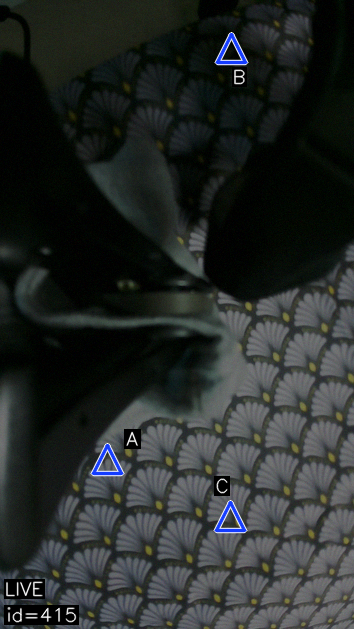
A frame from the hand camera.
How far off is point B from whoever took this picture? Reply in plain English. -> I'd say 17.7 cm.
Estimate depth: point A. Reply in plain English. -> Around 17.1 cm.
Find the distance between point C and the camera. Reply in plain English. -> The camera is 17.5 cm from point C.
